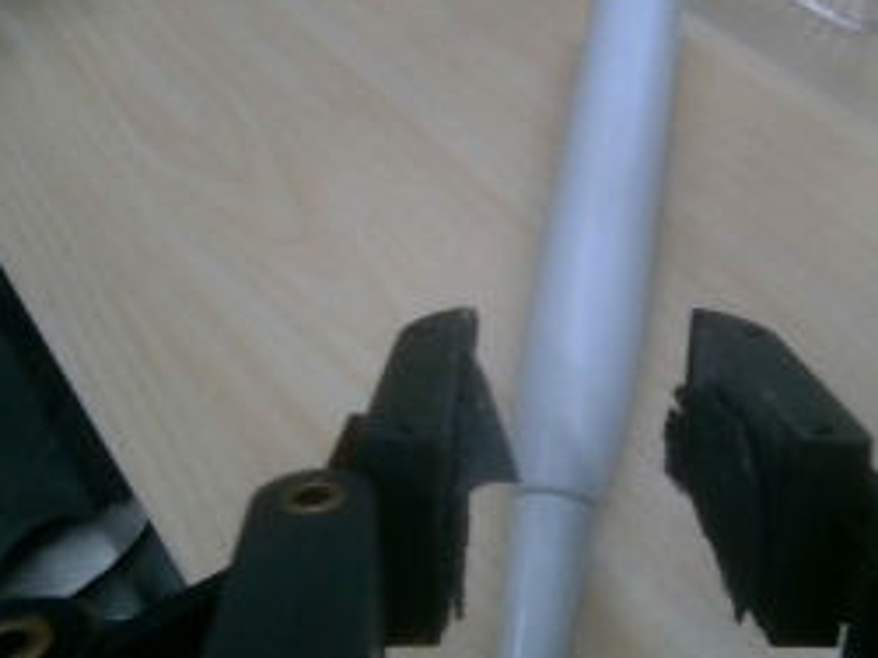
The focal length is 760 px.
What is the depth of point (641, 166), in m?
0.183
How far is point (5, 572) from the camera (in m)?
0.226
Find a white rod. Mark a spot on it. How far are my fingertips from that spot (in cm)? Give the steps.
Where the fingertips would meet: at (569, 362), depth ≈ 11.2 cm
White rod: at (578, 362), depth ≈ 16.0 cm
Ahead = object depth − fingertip depth = 16.0 − 11.2 = 4.8 cm
Right of the fingertips ≈ 0.6 cm
Down from the fingertips ≈ 0.3 cm
Total distance = √(ahead² + right² + down²) = √(4.8² + 0.6² + 0.3²) = 4.8 cm
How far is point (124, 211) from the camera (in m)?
0.205
